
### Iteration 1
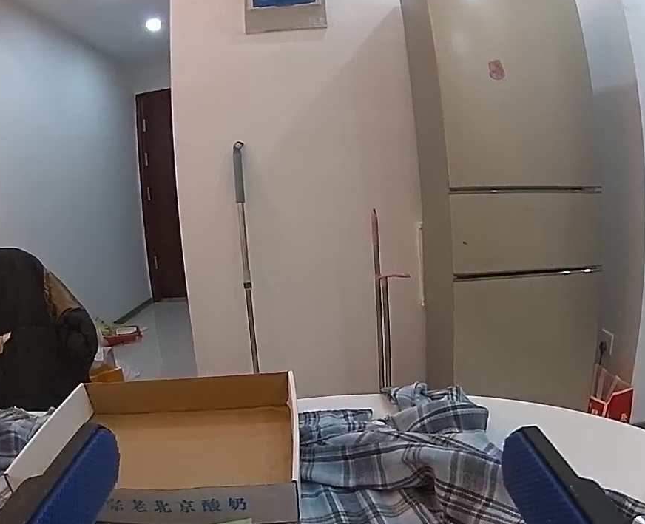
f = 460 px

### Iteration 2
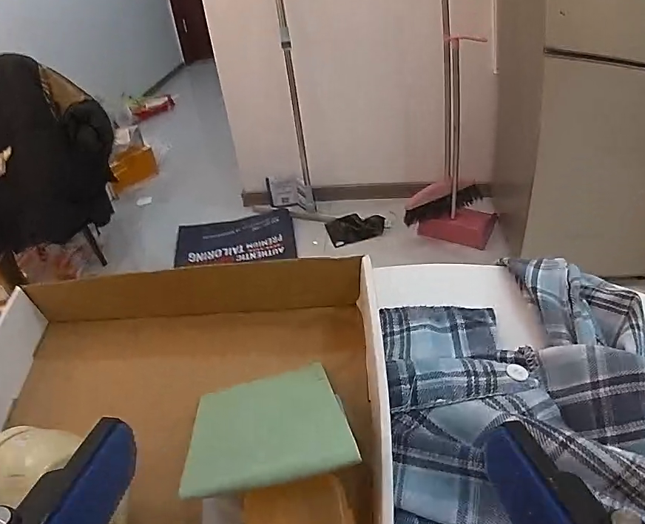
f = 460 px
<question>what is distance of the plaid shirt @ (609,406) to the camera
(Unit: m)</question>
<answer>0.18m.</answer>
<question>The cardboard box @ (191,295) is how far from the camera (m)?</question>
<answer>0.27m.</answer>
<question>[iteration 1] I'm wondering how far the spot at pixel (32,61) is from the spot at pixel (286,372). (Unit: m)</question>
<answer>3.06m.</answer>
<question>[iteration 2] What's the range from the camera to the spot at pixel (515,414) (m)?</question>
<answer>0.19m.</answer>
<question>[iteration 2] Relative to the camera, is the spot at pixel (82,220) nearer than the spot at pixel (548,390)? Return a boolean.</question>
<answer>False</answer>
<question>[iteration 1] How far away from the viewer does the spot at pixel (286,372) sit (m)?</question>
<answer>0.45m.</answer>
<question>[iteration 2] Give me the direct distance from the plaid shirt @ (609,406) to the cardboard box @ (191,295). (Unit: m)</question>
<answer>0.24m.</answer>
